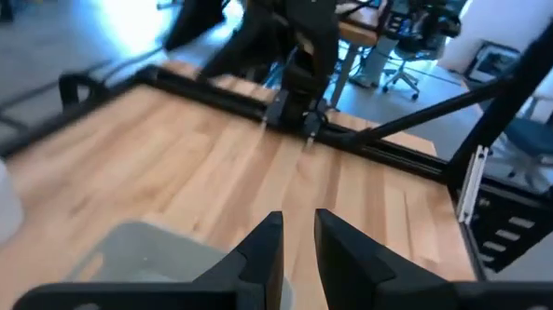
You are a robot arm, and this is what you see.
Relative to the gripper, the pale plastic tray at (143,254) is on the left.
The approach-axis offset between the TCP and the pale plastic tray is 188mm.
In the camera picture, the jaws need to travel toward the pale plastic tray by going down.
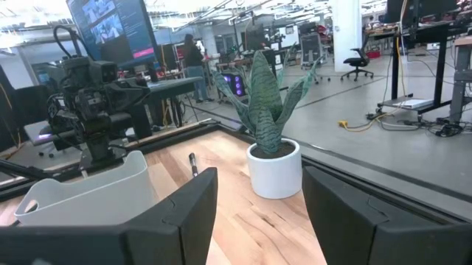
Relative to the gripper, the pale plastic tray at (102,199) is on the left.
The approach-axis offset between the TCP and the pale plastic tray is 245mm.
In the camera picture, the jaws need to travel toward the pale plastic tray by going down.
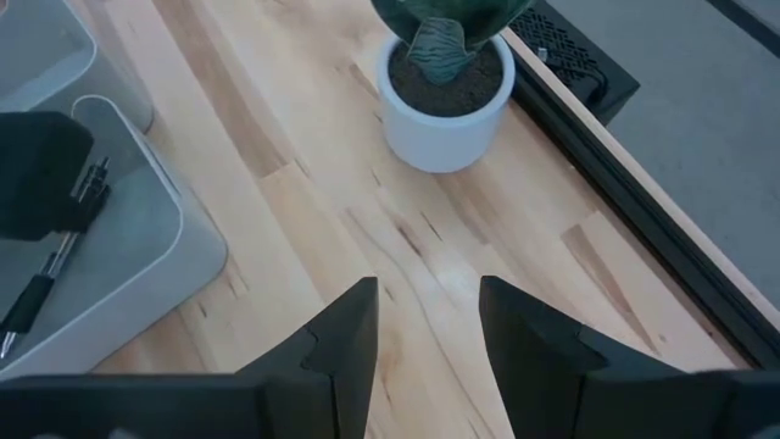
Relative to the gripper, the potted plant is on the right.
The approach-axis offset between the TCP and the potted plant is 149mm.
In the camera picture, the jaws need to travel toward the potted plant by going up.
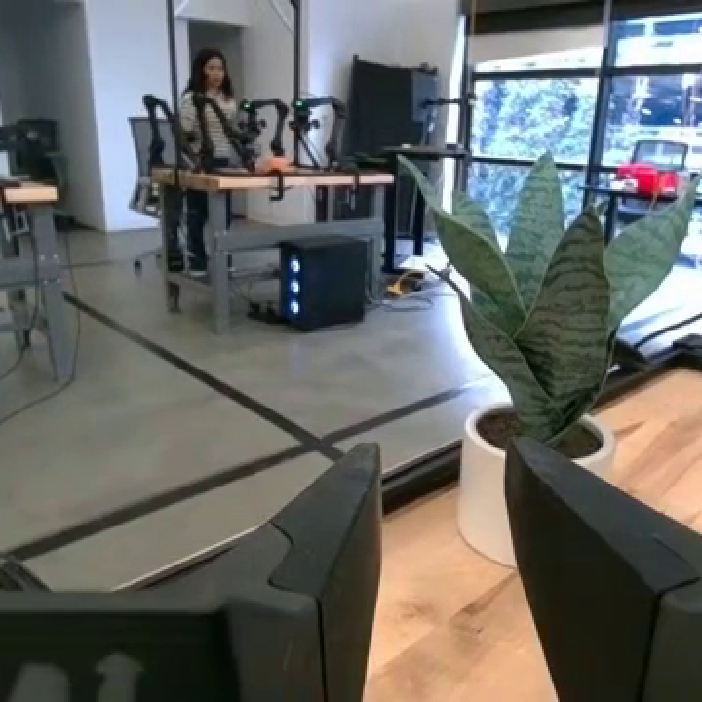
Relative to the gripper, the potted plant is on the right.
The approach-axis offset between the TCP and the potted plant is 209mm.
